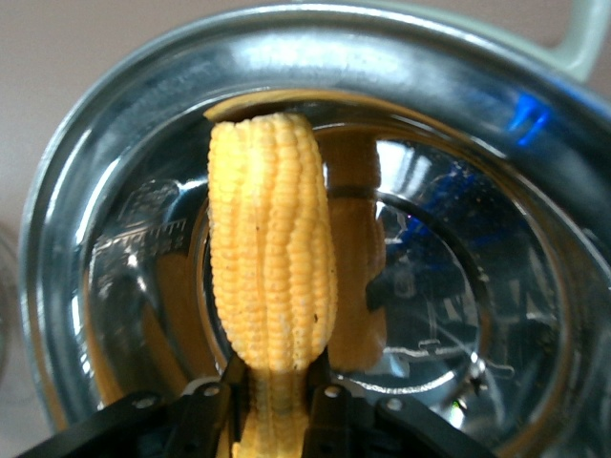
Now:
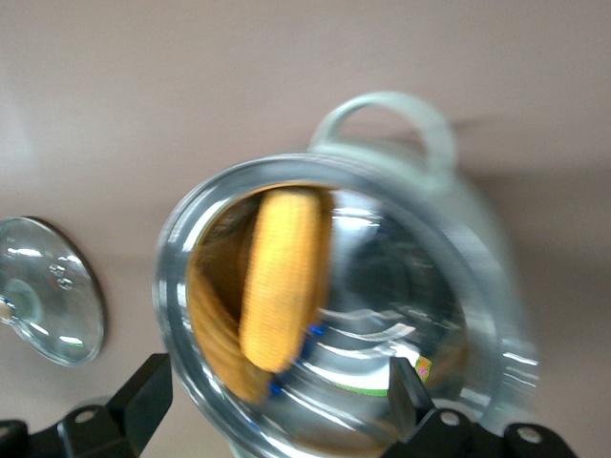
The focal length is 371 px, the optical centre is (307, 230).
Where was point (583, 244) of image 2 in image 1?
out of view
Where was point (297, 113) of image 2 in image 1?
hidden
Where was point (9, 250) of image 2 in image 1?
out of view
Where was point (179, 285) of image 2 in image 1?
[70, 298]
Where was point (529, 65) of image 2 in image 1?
out of view
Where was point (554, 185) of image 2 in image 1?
out of view
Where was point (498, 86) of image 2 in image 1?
out of view
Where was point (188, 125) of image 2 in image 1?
hidden
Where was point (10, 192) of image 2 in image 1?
out of view
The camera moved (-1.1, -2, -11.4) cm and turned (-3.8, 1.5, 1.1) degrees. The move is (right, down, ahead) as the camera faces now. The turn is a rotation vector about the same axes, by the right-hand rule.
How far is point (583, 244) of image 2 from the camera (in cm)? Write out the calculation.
Match in image 1: out of view, so can't triangulate
Estimated depth ≈ 27.6 cm
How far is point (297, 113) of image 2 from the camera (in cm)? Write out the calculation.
Match in image 1: hidden, so can't triangulate
Estimated depth ≈ 33.0 cm
